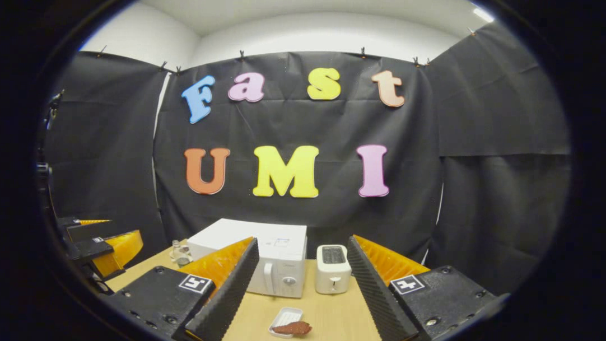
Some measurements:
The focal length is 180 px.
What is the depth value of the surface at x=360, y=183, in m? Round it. About 0.94m.
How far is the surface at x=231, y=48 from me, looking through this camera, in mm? About 1017mm.
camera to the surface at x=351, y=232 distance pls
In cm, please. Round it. About 93cm.
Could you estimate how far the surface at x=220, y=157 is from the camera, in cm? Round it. About 98cm.
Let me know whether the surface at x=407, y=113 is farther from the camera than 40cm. Yes.
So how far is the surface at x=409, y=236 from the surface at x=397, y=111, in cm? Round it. About 87cm.
